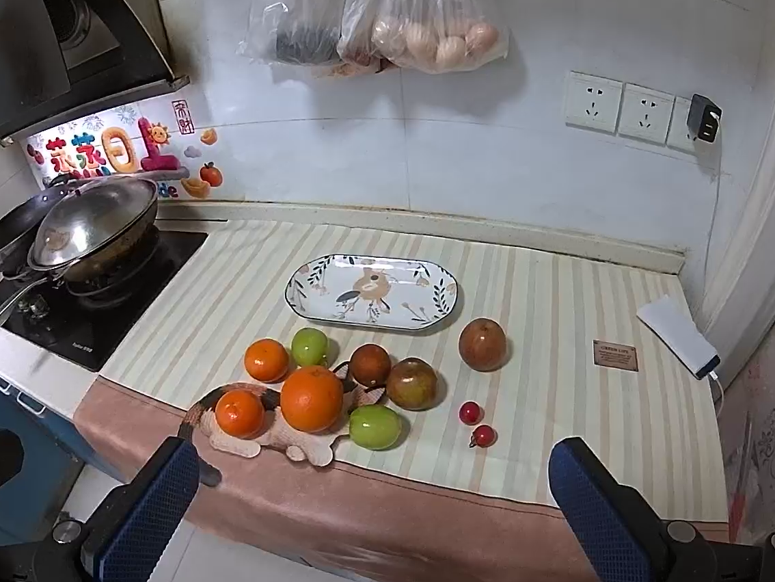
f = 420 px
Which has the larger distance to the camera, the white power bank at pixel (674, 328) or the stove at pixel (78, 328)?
Between the white power bank at pixel (674, 328) and the stove at pixel (78, 328), the more distant from the lens is the stove.

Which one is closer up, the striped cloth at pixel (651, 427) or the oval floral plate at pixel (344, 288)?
Between the striped cloth at pixel (651, 427) and the oval floral plate at pixel (344, 288), the one that comes first in depth is the striped cloth.

